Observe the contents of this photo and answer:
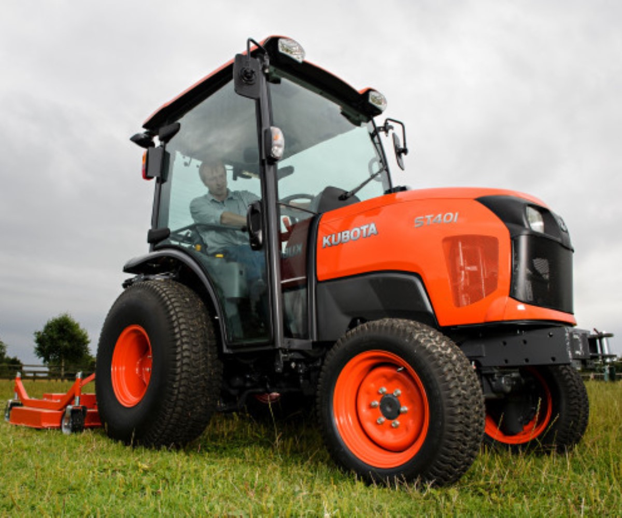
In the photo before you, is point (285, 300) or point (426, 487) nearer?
point (426, 487)

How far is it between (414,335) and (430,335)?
3.0 inches

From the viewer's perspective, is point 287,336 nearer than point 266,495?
No

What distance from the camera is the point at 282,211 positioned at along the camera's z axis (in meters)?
3.55

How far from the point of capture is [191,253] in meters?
3.99

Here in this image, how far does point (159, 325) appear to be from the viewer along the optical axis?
12.1 ft

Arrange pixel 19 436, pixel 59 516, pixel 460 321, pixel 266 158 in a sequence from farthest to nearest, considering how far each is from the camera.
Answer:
pixel 19 436
pixel 266 158
pixel 460 321
pixel 59 516

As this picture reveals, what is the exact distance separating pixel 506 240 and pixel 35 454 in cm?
300

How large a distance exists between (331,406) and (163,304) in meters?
1.42

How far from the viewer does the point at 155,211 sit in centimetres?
457

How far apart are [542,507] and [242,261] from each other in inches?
84.1

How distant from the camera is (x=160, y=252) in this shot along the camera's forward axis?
420 centimetres

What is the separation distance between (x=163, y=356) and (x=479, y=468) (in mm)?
1955

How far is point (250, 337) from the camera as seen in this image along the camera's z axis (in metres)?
3.55

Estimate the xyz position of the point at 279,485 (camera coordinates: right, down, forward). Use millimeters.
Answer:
(-143, 1020, 2594)

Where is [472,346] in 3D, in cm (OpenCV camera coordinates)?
(82, 45, 294)

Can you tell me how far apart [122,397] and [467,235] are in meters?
2.61

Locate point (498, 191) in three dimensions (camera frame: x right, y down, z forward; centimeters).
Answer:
(99, -36, 305)

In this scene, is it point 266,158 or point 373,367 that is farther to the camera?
point 266,158

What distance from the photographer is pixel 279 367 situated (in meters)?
3.31

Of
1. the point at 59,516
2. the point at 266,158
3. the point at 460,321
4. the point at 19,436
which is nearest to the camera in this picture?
the point at 59,516

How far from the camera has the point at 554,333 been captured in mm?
2787

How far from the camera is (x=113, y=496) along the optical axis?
2.49 m
